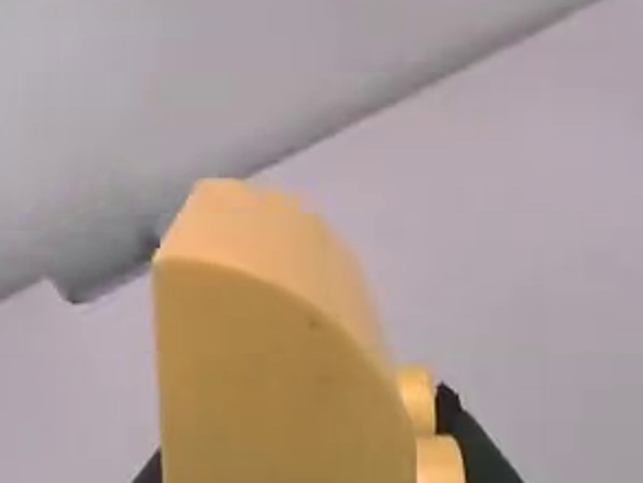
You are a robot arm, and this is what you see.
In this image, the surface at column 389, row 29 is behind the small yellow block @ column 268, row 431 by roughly 49cm.
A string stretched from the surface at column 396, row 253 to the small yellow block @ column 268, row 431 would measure 39cm.
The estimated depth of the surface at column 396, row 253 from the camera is 46cm.
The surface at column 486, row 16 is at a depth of 61cm.
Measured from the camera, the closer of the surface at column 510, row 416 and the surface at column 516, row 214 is the surface at column 510, row 416.
